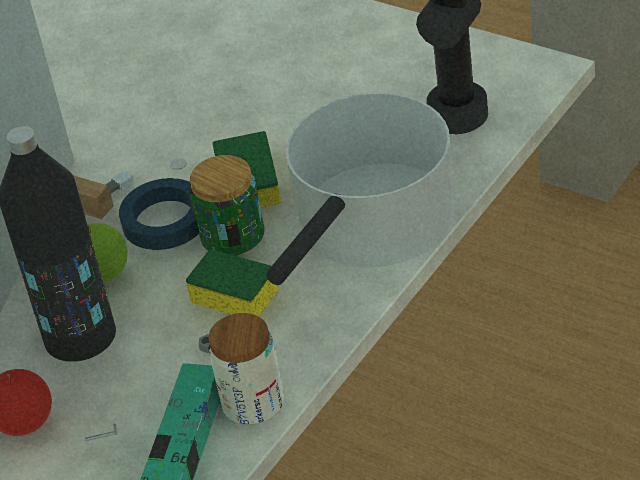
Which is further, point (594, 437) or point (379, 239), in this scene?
point (594, 437)

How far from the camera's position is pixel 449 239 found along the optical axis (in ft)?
7.431

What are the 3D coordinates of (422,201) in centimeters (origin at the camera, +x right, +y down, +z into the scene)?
(12.2, -4.6, 218.8)

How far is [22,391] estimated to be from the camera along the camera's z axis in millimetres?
2057

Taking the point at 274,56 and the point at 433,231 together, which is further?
the point at 274,56

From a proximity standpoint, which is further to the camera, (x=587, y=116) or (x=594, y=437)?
(x=587, y=116)

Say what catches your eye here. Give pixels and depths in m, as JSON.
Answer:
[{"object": "sponge", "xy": [230, 284], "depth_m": 2.184}, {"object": "plug", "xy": [120, 181], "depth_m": 2.396}]

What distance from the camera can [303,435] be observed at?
10.839ft

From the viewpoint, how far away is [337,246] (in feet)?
7.306

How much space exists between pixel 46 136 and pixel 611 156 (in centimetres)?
154.2

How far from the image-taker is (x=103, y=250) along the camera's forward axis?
222.7 cm

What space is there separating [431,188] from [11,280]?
53.6cm

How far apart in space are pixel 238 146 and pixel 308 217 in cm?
19.9

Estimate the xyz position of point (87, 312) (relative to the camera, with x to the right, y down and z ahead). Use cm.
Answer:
(-27.0, 8.4, 213.6)

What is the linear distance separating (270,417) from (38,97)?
55.4 centimetres

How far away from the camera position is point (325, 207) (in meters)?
2.144

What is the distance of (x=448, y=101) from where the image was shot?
7.828ft

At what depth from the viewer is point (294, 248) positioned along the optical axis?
2.072 m
